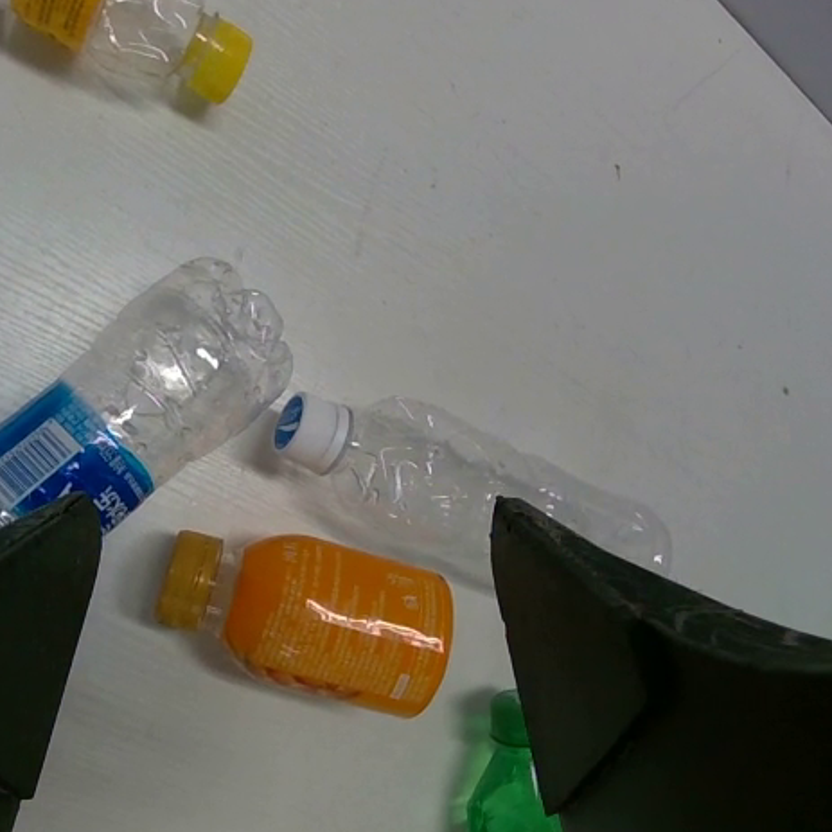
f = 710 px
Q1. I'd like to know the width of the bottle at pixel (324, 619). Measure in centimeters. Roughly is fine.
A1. Looks like 6 centimeters.

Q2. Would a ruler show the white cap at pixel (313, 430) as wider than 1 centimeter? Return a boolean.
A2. true

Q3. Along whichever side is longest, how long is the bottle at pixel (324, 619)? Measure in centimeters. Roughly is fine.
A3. I'd put the bottle at pixel (324, 619) at 11 centimeters.

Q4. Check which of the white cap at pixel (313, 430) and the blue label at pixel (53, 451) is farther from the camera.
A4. The white cap is more distant.

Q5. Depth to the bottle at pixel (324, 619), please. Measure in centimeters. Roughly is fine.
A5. 27 centimeters, roughly.

